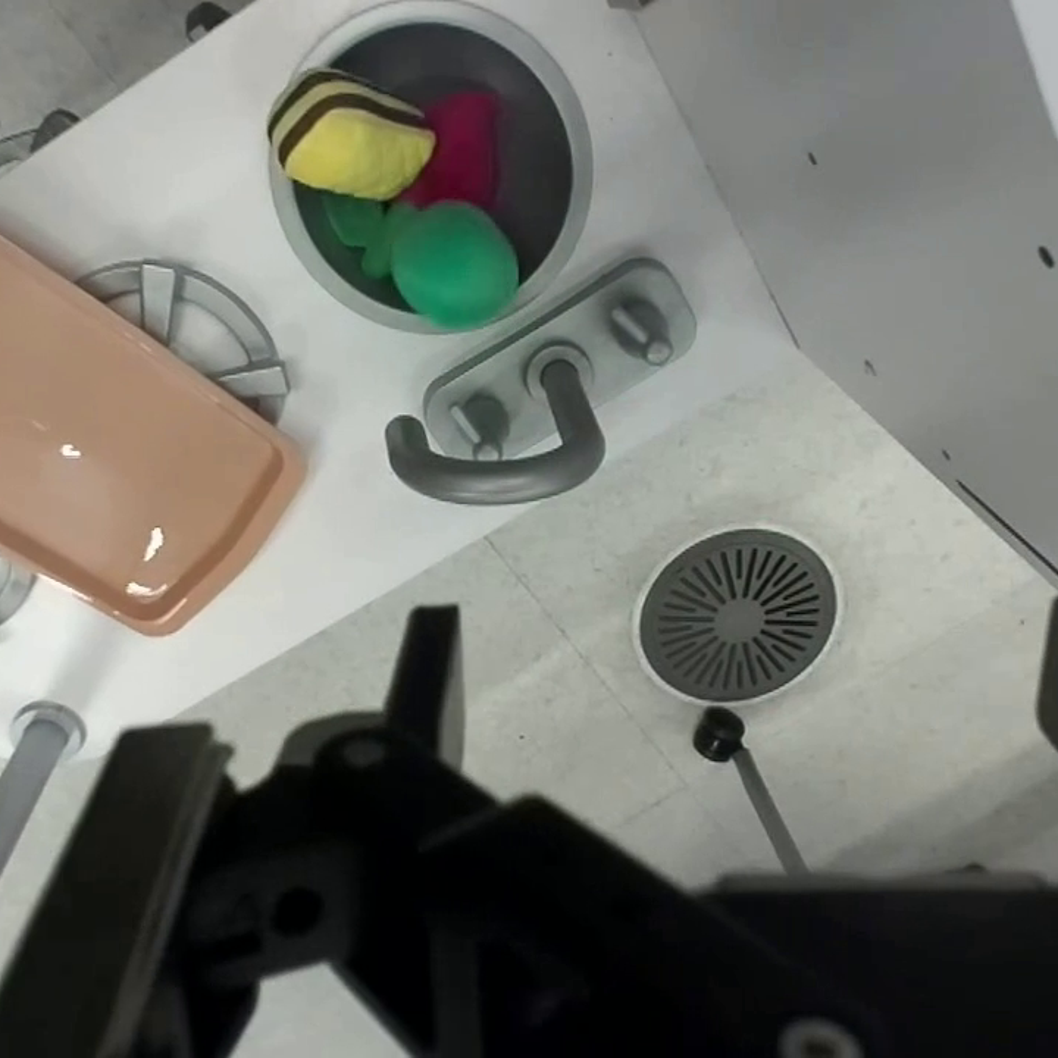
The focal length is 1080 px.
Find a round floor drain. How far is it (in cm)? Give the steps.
Location: (738, 607)
Endpoints: (645, 662), (829, 570)
Apparent span = sqrt((829 - 645)**2 + (662 - 570)**2) = 206 px
Actual span ~ 22.7 cm
Distance from the camera = focal length * actual span / apparent span = 1080 * 22.7 / 206 = 119.0 cm
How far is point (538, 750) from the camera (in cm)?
128.9
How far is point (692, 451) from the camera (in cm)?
112.6
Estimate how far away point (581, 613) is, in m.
1.21
